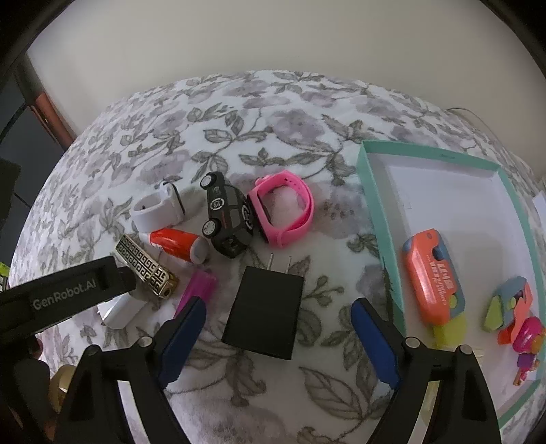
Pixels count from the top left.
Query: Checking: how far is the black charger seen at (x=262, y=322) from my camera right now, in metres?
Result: 0.112 m
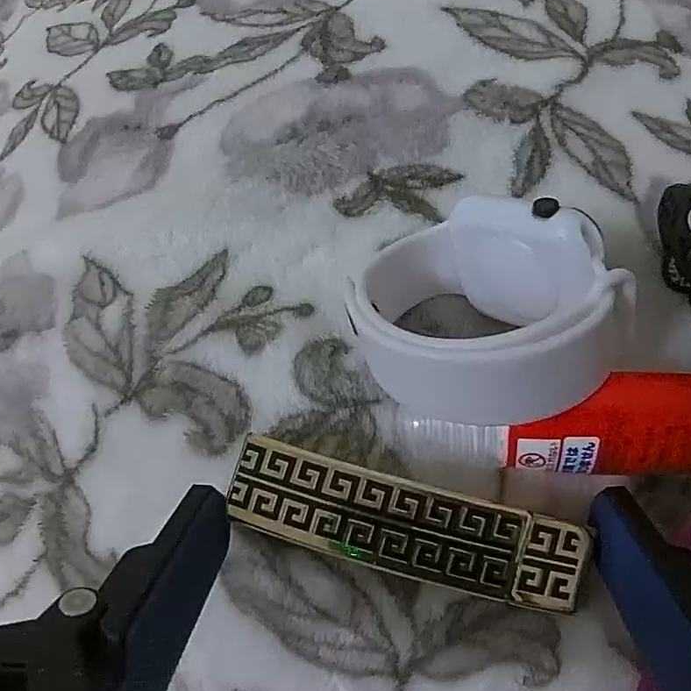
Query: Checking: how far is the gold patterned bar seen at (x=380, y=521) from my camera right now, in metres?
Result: 0.107 m
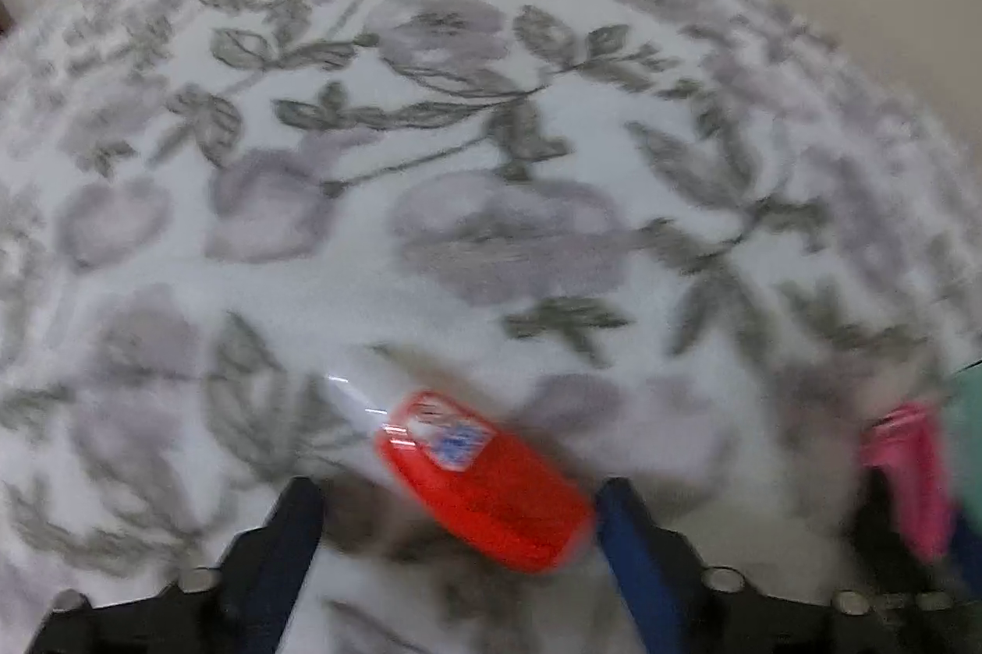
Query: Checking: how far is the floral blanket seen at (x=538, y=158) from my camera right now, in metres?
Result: 0.154 m
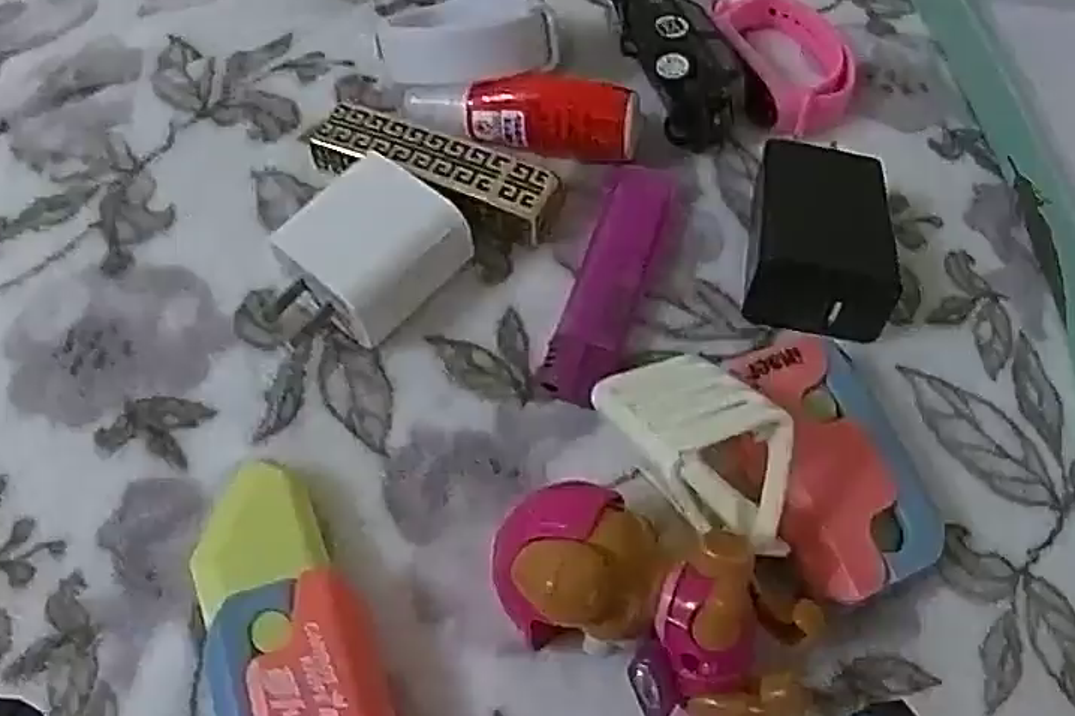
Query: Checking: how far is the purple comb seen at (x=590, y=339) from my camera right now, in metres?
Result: 0.244 m
